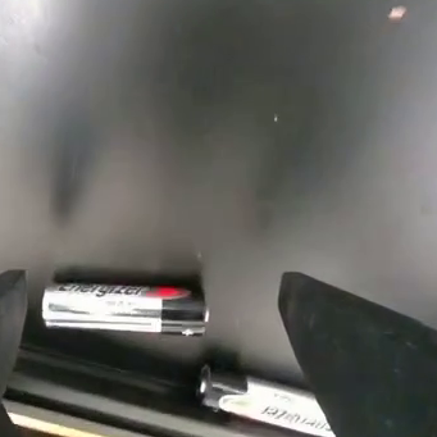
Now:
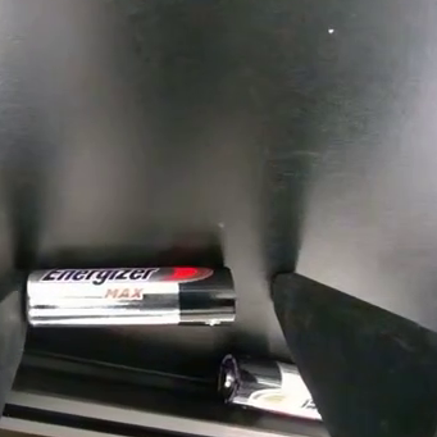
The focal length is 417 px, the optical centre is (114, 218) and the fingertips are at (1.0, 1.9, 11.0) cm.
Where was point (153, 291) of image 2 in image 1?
[142, 305]
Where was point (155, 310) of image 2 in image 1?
[142, 320]
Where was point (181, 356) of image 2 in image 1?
[167, 364]
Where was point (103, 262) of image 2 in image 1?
[108, 279]
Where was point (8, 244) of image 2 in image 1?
[35, 261]
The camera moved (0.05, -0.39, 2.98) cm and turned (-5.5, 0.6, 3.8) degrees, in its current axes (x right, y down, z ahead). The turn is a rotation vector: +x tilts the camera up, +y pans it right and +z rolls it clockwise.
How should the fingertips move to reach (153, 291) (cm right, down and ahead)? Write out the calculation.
In image 1: (142, 305)
Lens distortion: small
Corrected for the turn = (142, 305) rotated by (5.5, -0.6, -3.8) degrees = (142, 262)
Disparity in y = 262 - 291 = -29 px
Pixels from centre = 262 - 218 = 44 px
Depth = (focal length × move down - pixels from centre × move ahead) / disparity = (417 × (-0.39) - 44 × 2.98) / (-29) = (-162.63 - 131.12) / (-29) = -293.75 / (-29) = 10.1 cm
Right of the camera = (x - centre x) × depth / focal length = (153 - 114) × 10.1 / 417 = 0.9 cm
Down from the camera = (y - centre y) × depth / focal length = (291 - 218) × 10.1 / 417 = 1.8 cm
Offset = (right, down, depth) - fingertips = (0.9, 1.8, 10.1) - (1.0, 1.9, 11.0) = (-0.1, -0.1, -0.9) cm
Between the fingers? yes
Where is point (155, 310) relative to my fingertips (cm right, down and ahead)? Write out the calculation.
In image 1: (142, 320)
Lens distortion: small
Corrected for the turn = (142, 320) rotated by (5.5, -0.6, -3.8) degrees = (142, 277)
Disparity in y = 277 - 310 = -33 px
Pixels from centre = 277 - 218 = 59 px
Depth = (focal length × move down - pixels from centre × move ahead) / disparity = (417 × (-0.39) - 59 × 2.98) / (-33) = (-162.63 - 175.82) / (-33) = -338.45 / (-33) = 10.3 cm
Right of the camera = (x - centre x) × depth / focal length = (155 - 114) × 10.3 / 417 = 1.0 cm
Down from the camera = (y - centre y) × depth / focal length = (310 - 218) × 10.3 / 417 = 2.3 cm
Offset = (right, down, depth) - fingertips = (1.0, 2.3, 10.3) - (1.0, 1.9, 11.0) = (0.0, 0.4, -0.7) cm
Between the fingers? yes
